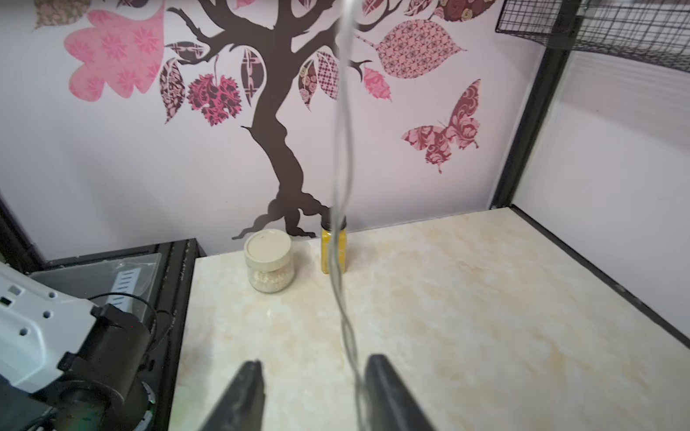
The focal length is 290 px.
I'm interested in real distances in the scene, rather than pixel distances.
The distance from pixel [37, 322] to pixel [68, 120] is 36.5 cm.
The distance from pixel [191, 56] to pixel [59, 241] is 43.7 cm.
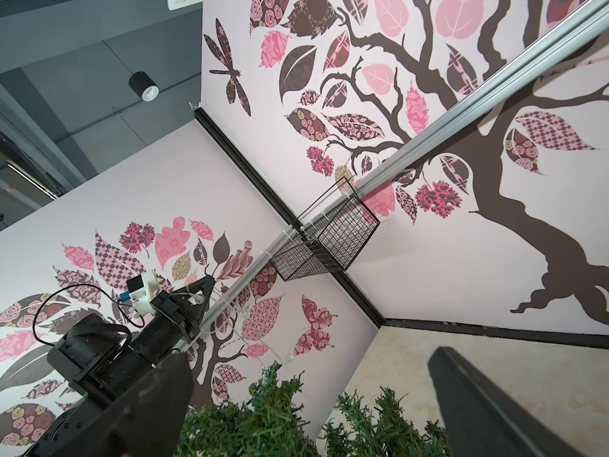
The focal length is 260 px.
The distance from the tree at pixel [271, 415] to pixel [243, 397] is 66.1 cm.
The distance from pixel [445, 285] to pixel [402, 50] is 50.3 cm.
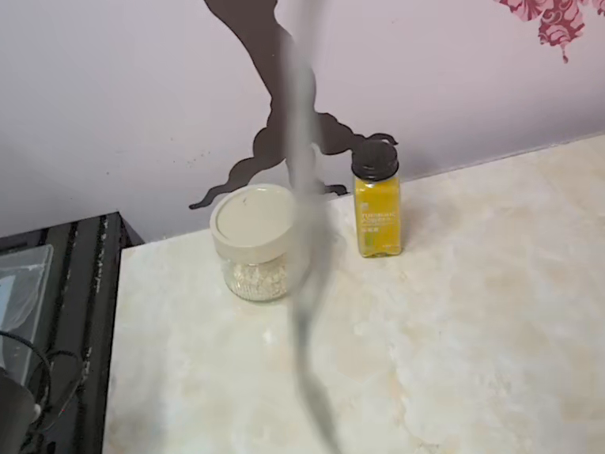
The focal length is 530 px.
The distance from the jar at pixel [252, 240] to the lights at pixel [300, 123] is 18.9 cm.
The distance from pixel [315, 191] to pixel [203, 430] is 32.1 cm.
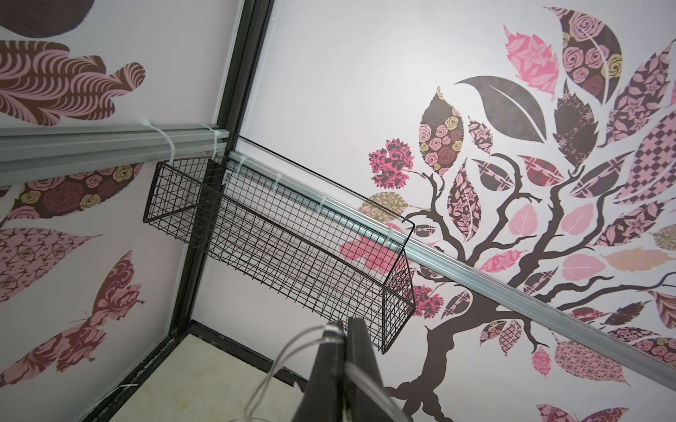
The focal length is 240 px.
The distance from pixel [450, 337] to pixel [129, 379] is 66.1 cm.
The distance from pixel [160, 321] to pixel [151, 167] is 37.7 cm.
